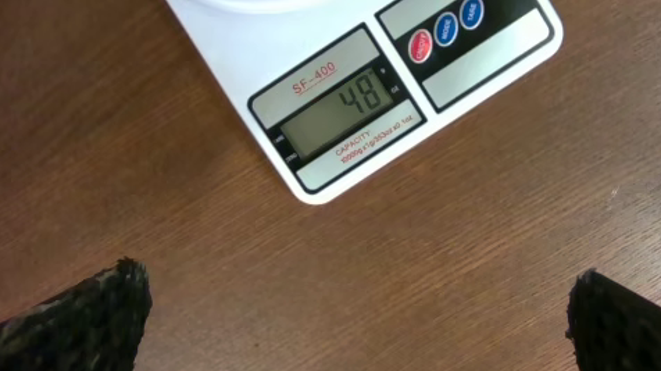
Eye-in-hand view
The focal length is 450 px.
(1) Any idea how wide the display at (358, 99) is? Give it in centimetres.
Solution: Just about 1.9 centimetres.
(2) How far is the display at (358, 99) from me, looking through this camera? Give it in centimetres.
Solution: The display at (358, 99) sits about 21.3 centimetres away.
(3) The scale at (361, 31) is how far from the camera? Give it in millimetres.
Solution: Depth: 211 millimetres.
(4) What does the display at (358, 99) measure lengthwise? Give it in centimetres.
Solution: It's 5.1 centimetres long.
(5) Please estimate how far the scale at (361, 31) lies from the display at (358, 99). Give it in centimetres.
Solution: That's roughly 3.2 centimetres.
